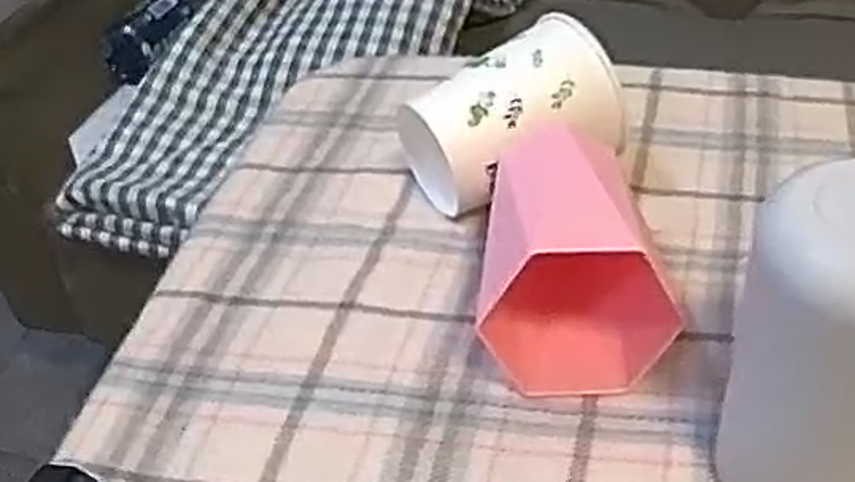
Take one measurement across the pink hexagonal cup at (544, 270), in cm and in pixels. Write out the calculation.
Actual size: about 6.1 cm
Endpoints: (475, 300), (648, 227)
Apparent size = sqrt((648 - 475)^2 + (300 - 227)^2) = 188 px
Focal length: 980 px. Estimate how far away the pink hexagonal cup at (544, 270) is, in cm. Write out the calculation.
Distance from the camera = focal length * actual size / apparent size = 980 * 6.1 / 188 = 31.8 cm
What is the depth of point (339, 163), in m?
0.461
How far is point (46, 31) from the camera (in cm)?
84.7
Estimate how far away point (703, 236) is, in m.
0.411
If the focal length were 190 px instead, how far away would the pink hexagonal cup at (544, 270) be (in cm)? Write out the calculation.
Distance from the camera = focal length * actual size / apparent size = 190 * 6.1 / 188 = 6.2 cm
